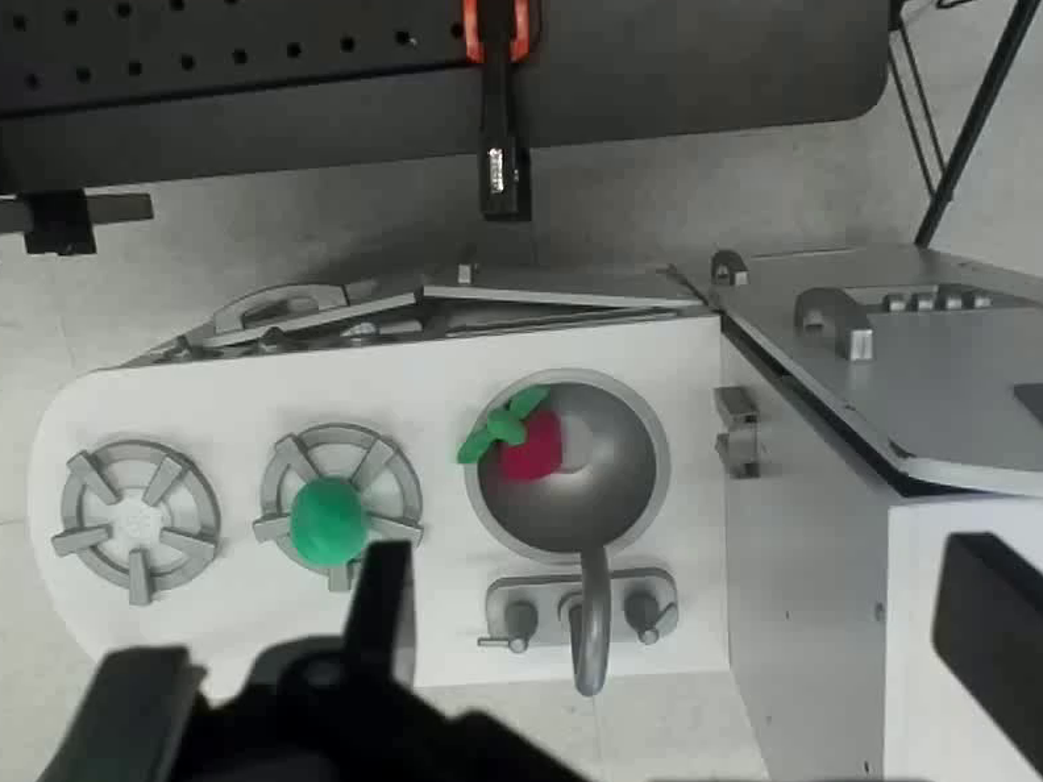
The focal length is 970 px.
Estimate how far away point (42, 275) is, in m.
1.250
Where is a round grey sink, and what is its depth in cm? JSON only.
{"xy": [622, 507], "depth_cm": 77.4}
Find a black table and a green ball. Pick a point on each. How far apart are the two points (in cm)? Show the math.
Black table: at (258, 130), depth ≈ 54.5 cm
Green ball: at (329, 521), depth ≈ 71.3 cm
Difference in the image plane ≈ 22.9 cm
Depth difference = 71.3 - 54.5 = 16.8 cm
Straight-line distance = √(difference in the image plane² + depth difference²) = √(22.9² + 16.8²) = 28.4 cm
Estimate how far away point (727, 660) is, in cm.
80.6
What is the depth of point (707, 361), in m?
0.735
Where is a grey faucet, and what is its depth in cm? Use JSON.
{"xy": [591, 612], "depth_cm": 62.7}
